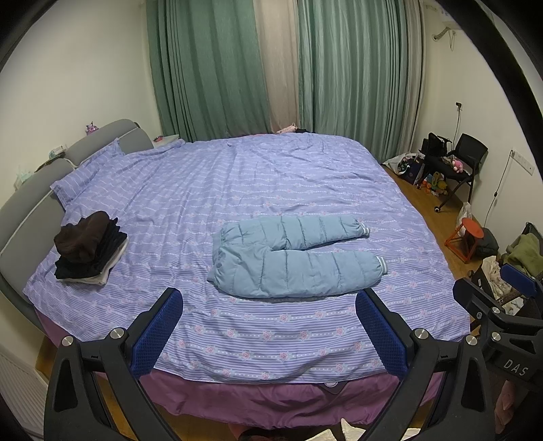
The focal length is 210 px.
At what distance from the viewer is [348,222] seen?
26.47 inches

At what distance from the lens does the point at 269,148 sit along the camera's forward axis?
4.221 ft

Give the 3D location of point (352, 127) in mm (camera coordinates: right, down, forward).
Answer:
(992, -1222, 2125)

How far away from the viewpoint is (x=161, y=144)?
1.991 metres

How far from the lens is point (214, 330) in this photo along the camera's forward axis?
44.9cm

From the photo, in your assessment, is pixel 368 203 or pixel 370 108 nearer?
pixel 368 203

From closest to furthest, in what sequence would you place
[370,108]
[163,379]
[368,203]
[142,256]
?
[163,379] → [142,256] → [368,203] → [370,108]

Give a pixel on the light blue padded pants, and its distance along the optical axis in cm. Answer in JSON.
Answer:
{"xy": [292, 258], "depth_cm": 54.9}

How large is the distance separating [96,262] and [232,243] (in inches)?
19.22

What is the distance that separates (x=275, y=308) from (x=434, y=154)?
2401mm

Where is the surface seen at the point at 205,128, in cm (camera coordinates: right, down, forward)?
(-77.9, -125.5, 228.3)

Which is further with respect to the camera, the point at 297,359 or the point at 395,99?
the point at 395,99

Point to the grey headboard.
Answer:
[31,200]

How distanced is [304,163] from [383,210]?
50.9cm

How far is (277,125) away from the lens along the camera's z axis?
219.0cm

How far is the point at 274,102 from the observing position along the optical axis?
6.606ft

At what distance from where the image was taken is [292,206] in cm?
79.2

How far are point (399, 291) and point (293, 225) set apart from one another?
38.6 cm

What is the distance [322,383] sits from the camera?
0.369 meters

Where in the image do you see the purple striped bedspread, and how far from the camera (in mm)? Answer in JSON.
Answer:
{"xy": [238, 176], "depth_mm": 979}
